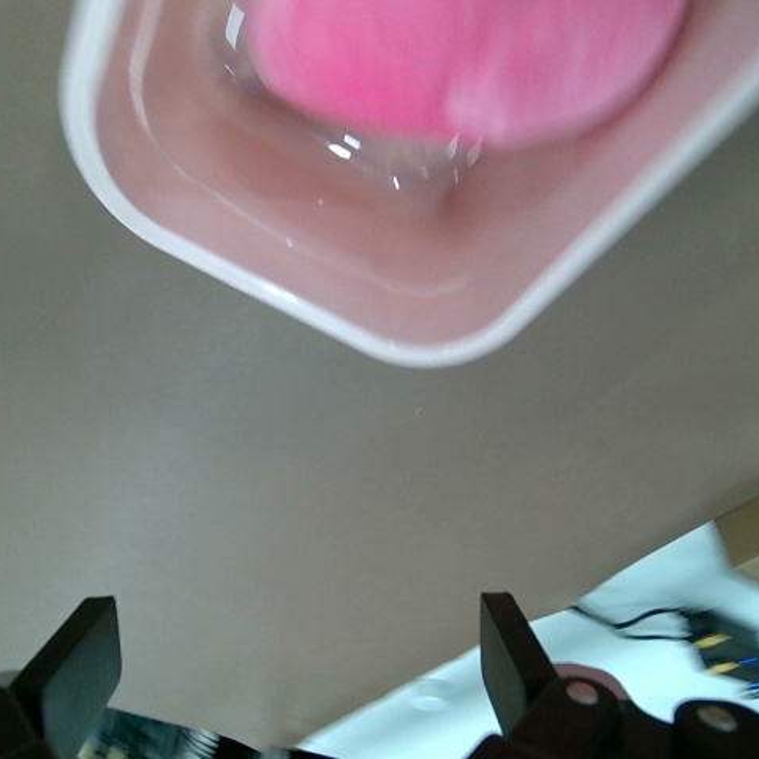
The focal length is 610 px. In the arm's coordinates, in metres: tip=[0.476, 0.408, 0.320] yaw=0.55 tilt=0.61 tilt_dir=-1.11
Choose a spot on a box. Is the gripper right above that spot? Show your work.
Box: at (307, 301)
Going straight down, the gripper lands at: (346, 153)
Error right in the picture: about -0.016 m
Error up in the picture: about -0.026 m
Picture right, in the arm's axes = (cos(yaw), sin(yaw)) = (cos(0.55), sin(0.55)) = (0.853, 0.523)
Picture up, in the arm's axes = (-sin(yaw), cos(yaw)) = (-0.523, 0.853)
Move = error right * picture right + error up * picture up = -0.016 * (0.853, 0.523) + (-0.026) * (-0.523, 0.853) = (0.000, -0.031) m
Goal = tip + move = (0.476, 0.408) + (0.000, -0.031) = (0.476, 0.377) m
Length of the move = sqrt(0.000^2 + (-0.031)^2) = 0.031 m
Lined up (within 0.02 m)? 0.031 >= 0.02, so no
